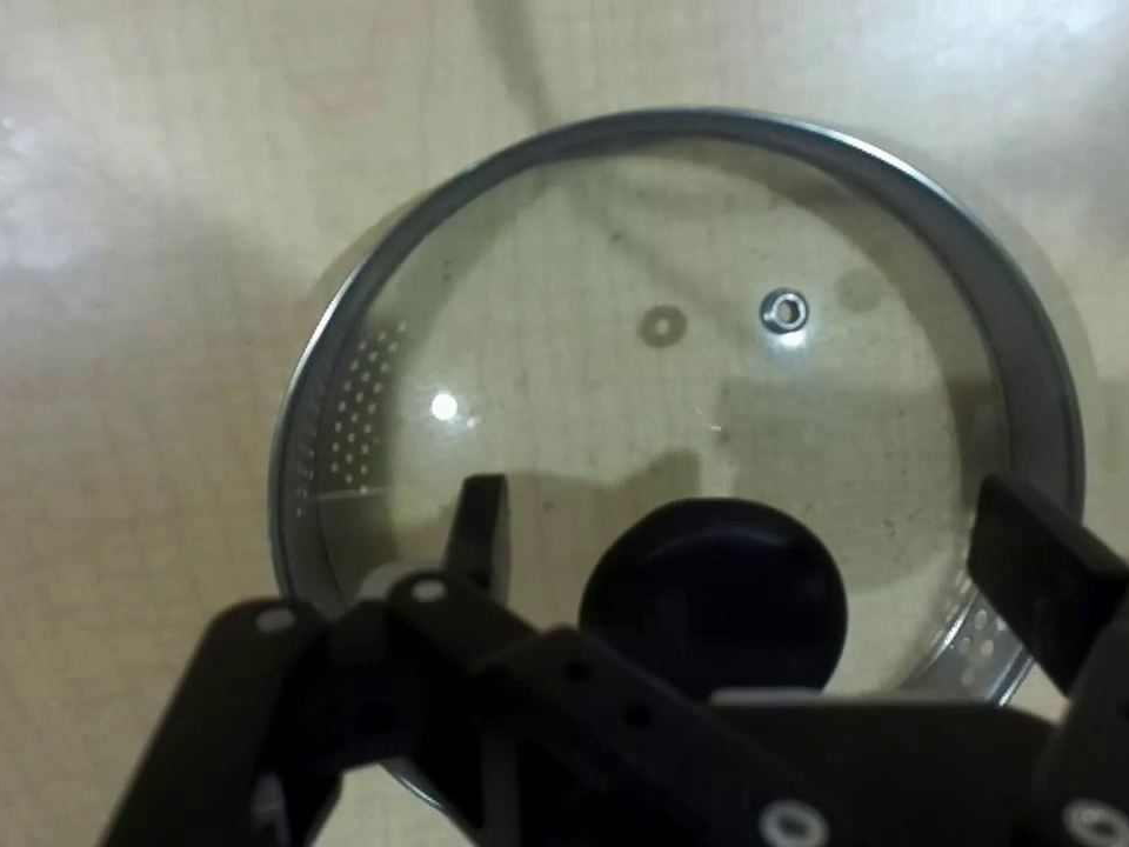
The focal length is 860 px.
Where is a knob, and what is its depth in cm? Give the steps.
Pixel: (715, 588)
Edge pixels: (622, 535), (837, 664)
Apparent span = √((837 − 622)² + (664 − 535)²) = 251 px
True span ≈ 5.0 cm
Depth = focal length × true span ÷ apparent span = 860 × 5.0 ÷ 251 = 17.1 cm
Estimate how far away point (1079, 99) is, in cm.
22.5
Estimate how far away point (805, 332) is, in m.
0.24
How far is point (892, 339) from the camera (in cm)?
23.9
